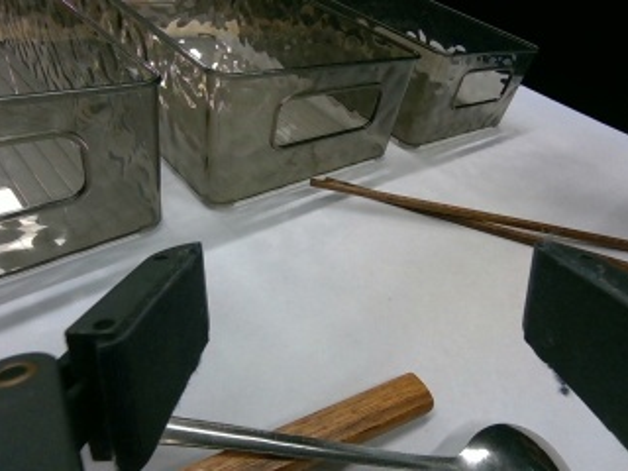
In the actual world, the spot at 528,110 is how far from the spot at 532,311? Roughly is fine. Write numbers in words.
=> forty-six centimetres
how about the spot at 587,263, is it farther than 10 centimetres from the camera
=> no
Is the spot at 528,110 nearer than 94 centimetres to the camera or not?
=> yes
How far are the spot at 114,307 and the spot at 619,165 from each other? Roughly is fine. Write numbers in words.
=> forty-eight centimetres
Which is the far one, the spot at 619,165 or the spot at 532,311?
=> the spot at 619,165
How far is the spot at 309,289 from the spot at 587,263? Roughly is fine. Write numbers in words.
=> fourteen centimetres
